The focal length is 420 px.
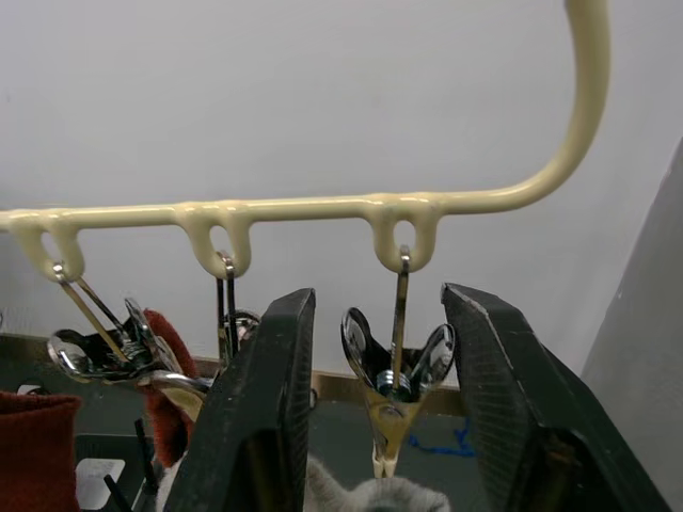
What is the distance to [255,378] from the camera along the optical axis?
6.6cm

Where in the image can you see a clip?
(393, 388)

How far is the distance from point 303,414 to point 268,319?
19mm

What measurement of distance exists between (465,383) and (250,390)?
0.149 ft

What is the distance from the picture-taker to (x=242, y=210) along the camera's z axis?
114 millimetres

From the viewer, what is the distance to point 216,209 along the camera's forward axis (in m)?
0.112

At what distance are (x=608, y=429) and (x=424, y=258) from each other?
2.54 inches

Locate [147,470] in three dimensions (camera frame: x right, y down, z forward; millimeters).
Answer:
(-404, 451, 852)

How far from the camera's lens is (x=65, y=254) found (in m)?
0.125

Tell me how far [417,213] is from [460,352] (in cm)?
3.8

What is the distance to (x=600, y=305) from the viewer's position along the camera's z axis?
34.26 inches

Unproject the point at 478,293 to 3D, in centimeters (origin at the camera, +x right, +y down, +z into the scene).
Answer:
(3.1, 0.9, 9.6)

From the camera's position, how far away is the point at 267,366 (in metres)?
0.068

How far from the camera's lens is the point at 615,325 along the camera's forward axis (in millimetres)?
807

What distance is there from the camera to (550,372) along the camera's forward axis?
6.6 centimetres
